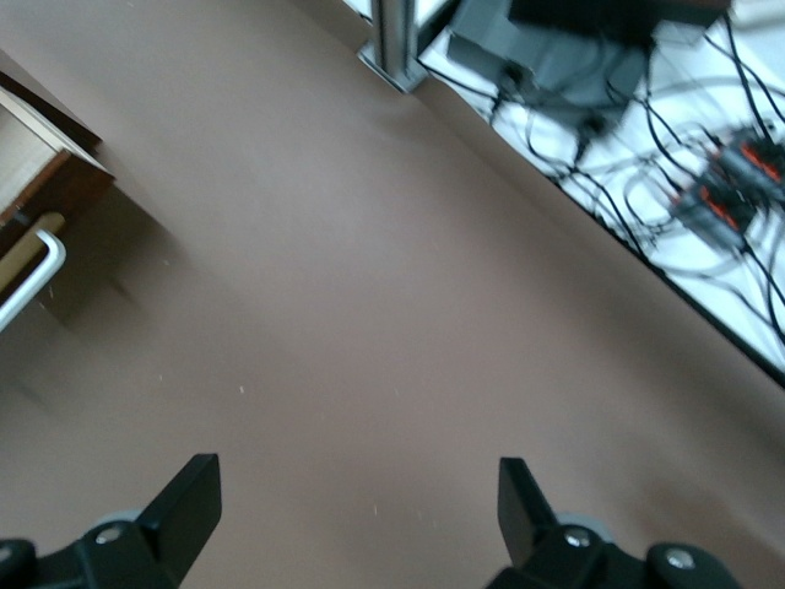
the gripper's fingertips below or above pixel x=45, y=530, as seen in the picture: above
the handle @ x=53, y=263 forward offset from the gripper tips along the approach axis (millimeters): 305
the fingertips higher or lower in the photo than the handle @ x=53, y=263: lower
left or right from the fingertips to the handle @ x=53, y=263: left
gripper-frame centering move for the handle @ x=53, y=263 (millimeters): 319 to the left, 58 up
